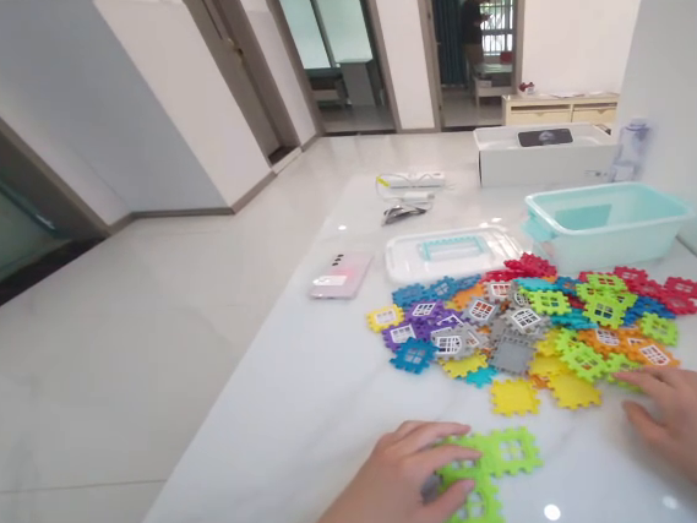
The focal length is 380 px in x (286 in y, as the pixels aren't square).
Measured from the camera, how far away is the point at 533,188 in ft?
2.818

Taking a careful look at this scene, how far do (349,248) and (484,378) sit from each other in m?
0.444

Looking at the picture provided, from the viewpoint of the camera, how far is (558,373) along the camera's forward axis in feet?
1.268

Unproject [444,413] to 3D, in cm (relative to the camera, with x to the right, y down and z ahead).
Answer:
(10.1, 21.8, 40.1)

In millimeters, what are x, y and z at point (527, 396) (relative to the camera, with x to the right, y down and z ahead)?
(192, 199, 380)

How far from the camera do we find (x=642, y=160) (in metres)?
0.658

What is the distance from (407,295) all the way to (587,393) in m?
0.310

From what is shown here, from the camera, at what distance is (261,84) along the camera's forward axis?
11.731 ft

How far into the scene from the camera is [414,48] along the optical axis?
3.371 m

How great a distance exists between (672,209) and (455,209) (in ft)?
1.463

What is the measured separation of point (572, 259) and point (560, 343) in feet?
0.658

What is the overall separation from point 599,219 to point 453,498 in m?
0.623

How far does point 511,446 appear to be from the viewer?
34.3 centimetres

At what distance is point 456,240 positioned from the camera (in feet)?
2.311

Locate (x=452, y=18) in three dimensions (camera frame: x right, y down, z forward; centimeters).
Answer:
(140.0, -446.6, 511.0)

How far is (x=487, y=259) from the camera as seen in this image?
0.623 m

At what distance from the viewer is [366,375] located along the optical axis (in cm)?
48.2
